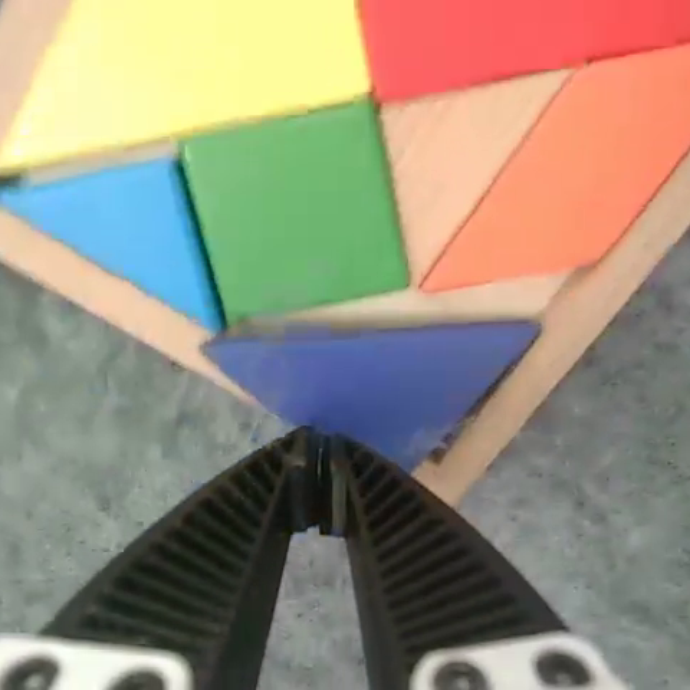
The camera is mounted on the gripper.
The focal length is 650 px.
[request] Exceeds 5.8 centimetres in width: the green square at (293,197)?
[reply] no
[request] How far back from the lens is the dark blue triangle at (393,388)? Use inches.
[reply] roughly 5.3 inches
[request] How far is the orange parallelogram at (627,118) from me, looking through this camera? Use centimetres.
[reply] roughly 11.9 centimetres
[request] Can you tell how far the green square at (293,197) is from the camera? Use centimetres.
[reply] roughly 12.4 centimetres
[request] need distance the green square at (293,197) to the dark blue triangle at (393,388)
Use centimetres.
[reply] roughly 4.3 centimetres
